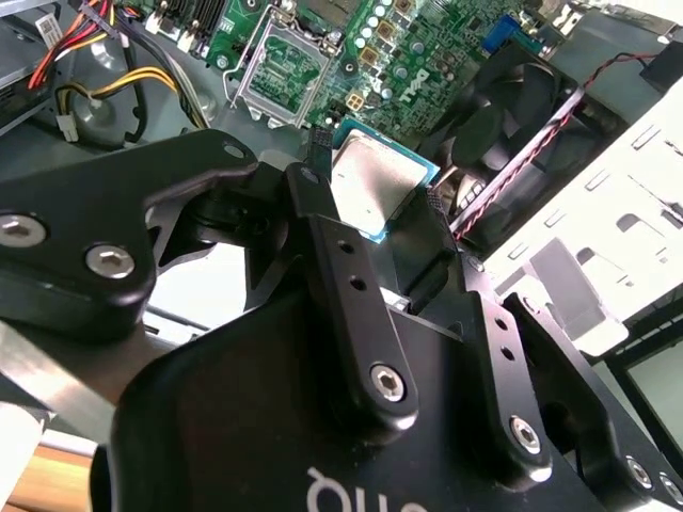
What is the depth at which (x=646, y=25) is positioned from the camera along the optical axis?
0.194 metres

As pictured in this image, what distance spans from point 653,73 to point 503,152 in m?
0.065

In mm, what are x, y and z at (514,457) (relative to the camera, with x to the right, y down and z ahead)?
(29, 34, 70)

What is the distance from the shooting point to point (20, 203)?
0.215 feet

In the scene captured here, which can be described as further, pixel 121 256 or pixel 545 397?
pixel 545 397

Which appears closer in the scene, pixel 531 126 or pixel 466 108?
pixel 531 126

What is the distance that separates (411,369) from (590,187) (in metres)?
0.139

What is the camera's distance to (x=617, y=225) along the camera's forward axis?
0.392 metres

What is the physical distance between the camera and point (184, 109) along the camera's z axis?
0.290m

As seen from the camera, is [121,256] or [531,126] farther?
[531,126]

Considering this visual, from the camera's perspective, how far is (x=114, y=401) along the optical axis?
6.1 cm

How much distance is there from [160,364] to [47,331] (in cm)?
1.8

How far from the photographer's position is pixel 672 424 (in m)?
1.286

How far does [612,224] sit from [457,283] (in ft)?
1.163

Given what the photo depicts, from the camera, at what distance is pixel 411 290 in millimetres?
137

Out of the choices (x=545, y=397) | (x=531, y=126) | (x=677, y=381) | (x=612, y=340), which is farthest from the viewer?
(x=677, y=381)

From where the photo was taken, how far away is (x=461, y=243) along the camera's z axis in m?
0.213

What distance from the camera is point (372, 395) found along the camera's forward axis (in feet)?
0.211

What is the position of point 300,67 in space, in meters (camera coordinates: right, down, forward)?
(-0.027, -0.130, 0.293)

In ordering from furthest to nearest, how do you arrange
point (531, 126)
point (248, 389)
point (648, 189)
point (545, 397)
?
point (648, 189)
point (531, 126)
point (545, 397)
point (248, 389)

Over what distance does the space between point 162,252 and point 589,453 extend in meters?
0.109

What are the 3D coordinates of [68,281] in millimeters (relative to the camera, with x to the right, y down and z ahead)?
(-39, 4, 60)

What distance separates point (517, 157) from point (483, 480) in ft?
0.479
